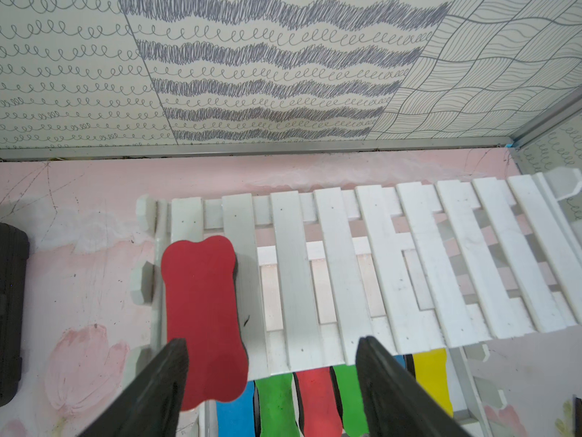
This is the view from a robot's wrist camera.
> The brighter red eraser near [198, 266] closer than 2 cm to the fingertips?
nope
